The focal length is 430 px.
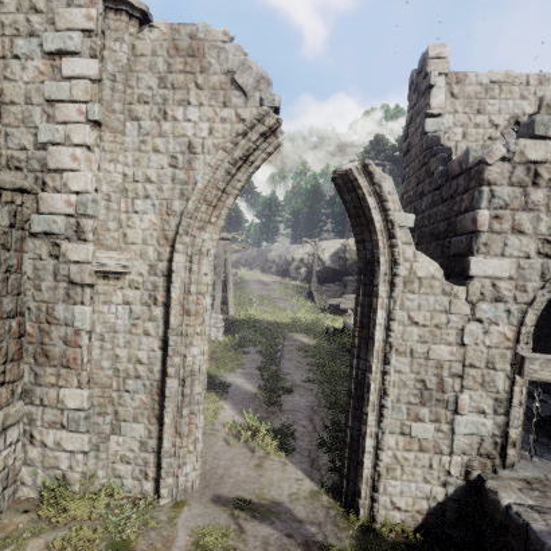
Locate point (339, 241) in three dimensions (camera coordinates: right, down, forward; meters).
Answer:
(6.71, -3.53, 47.32)

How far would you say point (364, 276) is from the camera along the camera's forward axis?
8.49 metres

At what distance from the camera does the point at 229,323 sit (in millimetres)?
23517

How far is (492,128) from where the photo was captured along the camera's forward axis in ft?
45.0

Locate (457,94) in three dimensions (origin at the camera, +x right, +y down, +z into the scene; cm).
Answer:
(537, -533, 1373)

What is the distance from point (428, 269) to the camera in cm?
823

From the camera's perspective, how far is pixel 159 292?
330 inches

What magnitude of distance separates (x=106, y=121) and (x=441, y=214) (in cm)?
739

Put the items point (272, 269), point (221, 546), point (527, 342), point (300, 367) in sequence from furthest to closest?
point (272, 269) → point (300, 367) → point (527, 342) → point (221, 546)

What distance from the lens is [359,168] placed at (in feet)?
26.8

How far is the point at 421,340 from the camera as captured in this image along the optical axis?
27.1ft

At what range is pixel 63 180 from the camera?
7.94 meters

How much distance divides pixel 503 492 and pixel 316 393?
7.45 m

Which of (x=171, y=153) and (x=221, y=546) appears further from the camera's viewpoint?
(x=171, y=153)

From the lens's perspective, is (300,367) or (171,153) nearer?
(171,153)

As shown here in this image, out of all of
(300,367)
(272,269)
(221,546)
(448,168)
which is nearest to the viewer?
(221,546)

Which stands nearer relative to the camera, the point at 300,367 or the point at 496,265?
the point at 496,265

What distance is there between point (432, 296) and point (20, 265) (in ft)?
25.5

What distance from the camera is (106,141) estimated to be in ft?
26.9

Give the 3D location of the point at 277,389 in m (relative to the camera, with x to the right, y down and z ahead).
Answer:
(0.04, 3.82, 14.18)

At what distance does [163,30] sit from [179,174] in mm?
2722

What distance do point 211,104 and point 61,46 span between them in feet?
9.64

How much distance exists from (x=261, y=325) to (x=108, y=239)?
52.7ft
